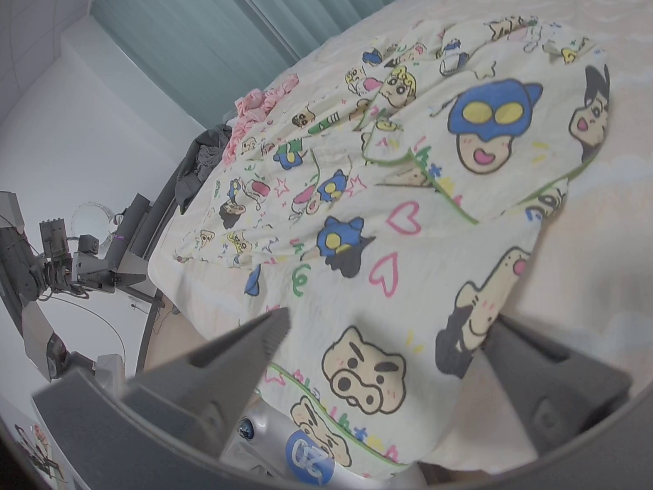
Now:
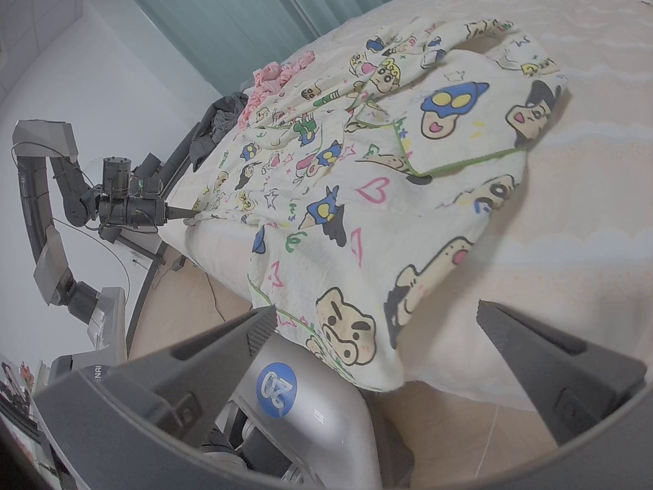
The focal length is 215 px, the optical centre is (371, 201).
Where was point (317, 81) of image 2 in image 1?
[308, 105]
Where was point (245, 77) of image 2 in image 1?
[227, 107]
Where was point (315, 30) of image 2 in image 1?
[294, 54]
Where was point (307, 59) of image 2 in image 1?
[291, 83]
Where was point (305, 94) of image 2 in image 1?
[296, 120]
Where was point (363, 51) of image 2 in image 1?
[360, 65]
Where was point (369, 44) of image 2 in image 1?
[366, 57]
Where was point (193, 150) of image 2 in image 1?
[178, 190]
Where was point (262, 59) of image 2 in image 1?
[244, 86]
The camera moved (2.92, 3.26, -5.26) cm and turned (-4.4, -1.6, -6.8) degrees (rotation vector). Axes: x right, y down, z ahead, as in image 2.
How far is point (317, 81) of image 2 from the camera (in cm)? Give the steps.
Same point in image 1: (308, 105)
Lens distortion: too large to triangulate
Depth by eye ≈ 34.2 cm
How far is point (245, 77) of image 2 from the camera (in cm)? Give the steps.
Same point in image 1: (227, 107)
Lens distortion: too large to triangulate
Depth by eye ≈ 189.2 cm
